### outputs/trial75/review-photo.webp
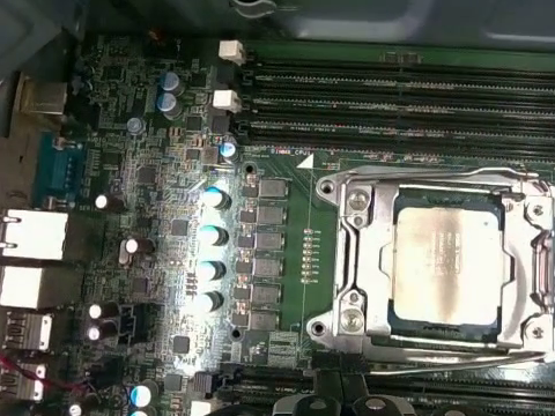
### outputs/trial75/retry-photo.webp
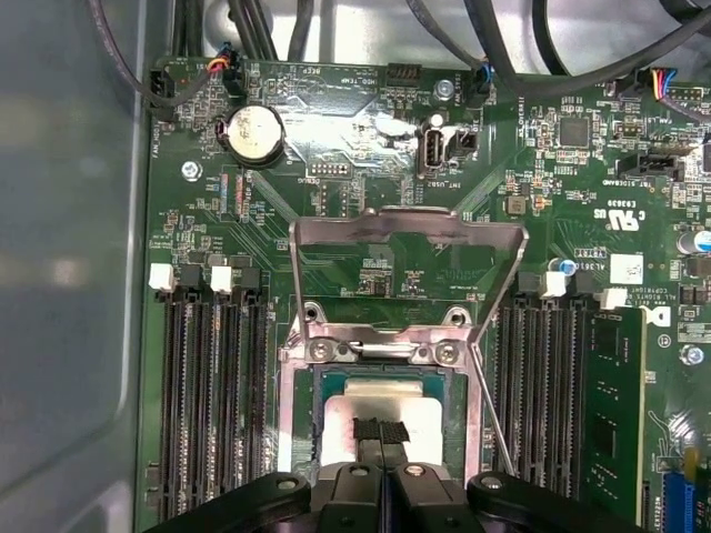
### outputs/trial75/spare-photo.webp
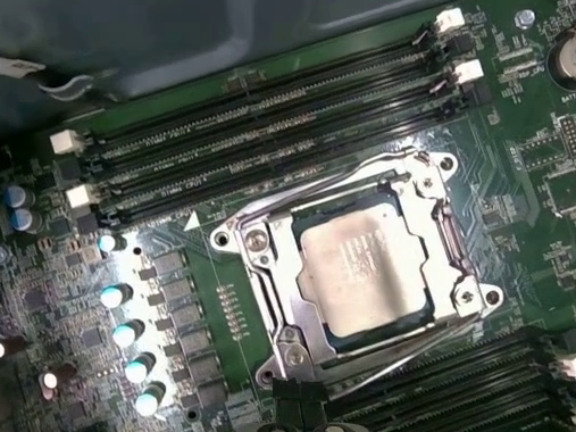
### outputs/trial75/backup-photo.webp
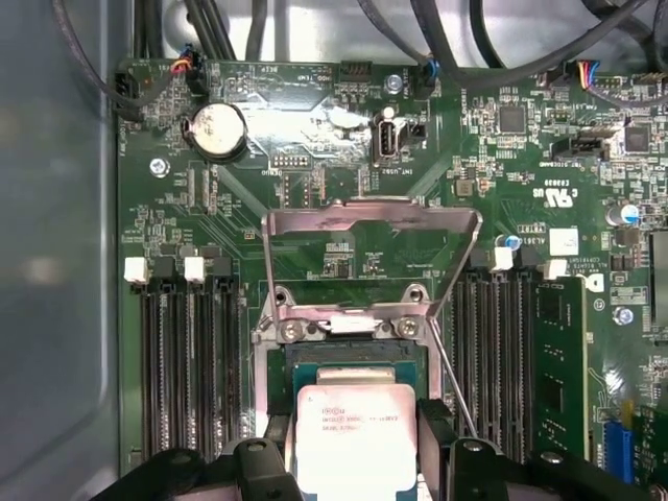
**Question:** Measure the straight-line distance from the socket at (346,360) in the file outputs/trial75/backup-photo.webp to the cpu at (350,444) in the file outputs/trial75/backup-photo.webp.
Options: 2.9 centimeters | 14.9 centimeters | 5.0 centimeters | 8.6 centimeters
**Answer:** 2.9 centimeters

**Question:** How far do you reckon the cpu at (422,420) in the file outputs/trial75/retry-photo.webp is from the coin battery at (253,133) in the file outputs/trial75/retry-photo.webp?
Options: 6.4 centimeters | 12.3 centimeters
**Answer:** 12.3 centimeters

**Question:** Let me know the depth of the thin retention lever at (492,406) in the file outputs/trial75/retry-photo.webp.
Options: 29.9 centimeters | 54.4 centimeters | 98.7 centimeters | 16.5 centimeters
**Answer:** 16.5 centimeters

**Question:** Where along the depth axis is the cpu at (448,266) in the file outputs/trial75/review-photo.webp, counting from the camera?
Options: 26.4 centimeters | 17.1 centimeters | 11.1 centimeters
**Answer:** 17.1 centimeters

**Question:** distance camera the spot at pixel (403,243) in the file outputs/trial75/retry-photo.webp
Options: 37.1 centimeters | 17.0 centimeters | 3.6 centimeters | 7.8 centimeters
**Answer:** 17.0 centimeters

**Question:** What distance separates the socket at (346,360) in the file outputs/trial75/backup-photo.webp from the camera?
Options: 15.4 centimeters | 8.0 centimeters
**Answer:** 15.4 centimeters

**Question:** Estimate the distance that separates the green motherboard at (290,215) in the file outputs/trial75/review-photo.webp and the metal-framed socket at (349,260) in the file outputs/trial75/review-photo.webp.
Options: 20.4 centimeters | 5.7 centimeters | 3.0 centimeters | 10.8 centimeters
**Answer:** 3.0 centimeters

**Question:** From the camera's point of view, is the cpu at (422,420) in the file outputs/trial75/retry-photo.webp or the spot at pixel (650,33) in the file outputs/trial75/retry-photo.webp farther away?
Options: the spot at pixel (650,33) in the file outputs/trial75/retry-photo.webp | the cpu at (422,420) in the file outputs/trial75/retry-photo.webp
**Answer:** the spot at pixel (650,33) in the file outputs/trial75/retry-photo.webp

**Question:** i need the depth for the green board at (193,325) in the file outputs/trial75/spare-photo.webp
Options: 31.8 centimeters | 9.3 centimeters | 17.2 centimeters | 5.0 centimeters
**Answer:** 17.2 centimeters

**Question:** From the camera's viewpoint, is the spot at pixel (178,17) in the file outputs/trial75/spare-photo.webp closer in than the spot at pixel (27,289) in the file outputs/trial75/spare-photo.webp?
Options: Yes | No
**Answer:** Yes

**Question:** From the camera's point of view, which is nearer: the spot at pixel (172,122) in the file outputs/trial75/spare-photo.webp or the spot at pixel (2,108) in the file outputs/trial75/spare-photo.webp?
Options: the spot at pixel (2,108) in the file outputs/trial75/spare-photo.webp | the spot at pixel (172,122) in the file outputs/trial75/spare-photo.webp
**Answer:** the spot at pixel (2,108) in the file outputs/trial75/spare-photo.webp

